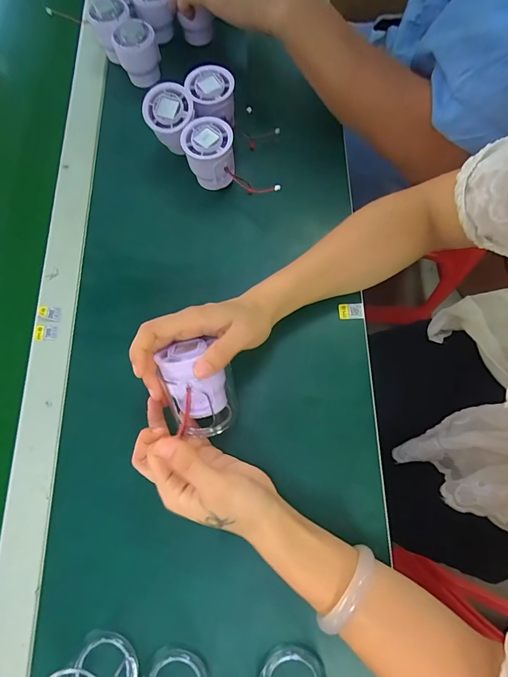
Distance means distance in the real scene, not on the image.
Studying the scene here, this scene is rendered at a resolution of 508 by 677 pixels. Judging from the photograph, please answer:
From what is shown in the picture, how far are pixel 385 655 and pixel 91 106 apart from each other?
0.631 meters

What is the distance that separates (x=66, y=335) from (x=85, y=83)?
1.150ft

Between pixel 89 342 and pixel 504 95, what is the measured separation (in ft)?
1.481

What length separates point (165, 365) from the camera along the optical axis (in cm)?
27.6

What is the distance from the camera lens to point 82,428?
33.8cm

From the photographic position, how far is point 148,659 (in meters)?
0.288

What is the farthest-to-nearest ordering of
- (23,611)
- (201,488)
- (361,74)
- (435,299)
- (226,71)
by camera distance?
1. (435,299)
2. (226,71)
3. (361,74)
4. (23,611)
5. (201,488)

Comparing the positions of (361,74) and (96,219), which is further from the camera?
(96,219)

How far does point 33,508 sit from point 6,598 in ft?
0.232

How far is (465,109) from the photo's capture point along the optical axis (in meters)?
0.335

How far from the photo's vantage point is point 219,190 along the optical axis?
1.364ft

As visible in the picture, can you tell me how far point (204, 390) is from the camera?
0.913 feet

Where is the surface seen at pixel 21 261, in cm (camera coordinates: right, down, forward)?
(-47.9, -15.8, 74.8)

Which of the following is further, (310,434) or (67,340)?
(67,340)

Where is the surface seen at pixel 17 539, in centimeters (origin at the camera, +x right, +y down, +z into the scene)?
(-20.6, 17.4, 31.5)

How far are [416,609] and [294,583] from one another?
93 mm

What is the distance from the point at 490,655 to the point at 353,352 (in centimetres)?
24.5

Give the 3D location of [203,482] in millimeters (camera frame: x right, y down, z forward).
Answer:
(-33, 94, 237)

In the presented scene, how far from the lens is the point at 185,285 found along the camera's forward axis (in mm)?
381

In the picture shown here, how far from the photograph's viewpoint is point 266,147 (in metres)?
0.432

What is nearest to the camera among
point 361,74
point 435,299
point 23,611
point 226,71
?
point 23,611

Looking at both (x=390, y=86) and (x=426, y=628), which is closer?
(x=426, y=628)

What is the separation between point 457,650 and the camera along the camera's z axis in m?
0.249
